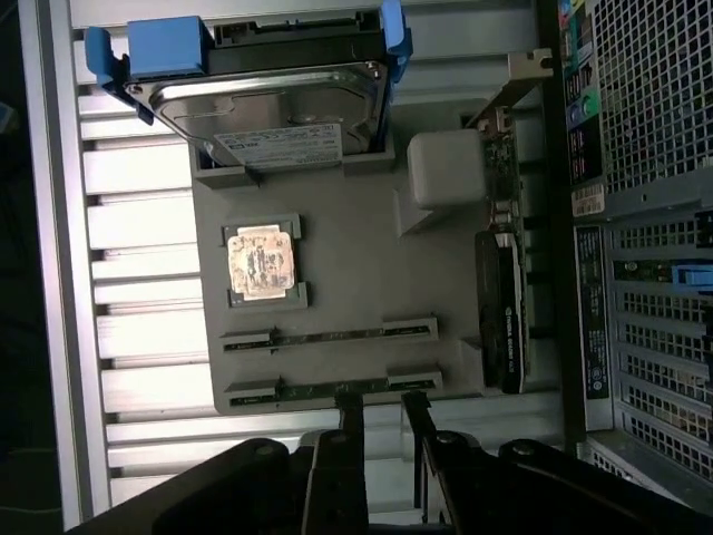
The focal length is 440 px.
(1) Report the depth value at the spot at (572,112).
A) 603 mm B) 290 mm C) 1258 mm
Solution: B
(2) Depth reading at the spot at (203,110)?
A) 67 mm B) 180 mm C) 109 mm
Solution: B
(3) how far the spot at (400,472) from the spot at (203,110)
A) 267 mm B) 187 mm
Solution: A
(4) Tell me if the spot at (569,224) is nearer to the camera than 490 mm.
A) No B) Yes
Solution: B
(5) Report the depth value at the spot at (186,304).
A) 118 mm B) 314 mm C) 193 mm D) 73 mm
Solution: B
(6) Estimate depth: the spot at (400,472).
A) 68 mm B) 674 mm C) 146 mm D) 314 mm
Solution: D
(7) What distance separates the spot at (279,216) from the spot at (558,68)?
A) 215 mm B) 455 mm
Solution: A
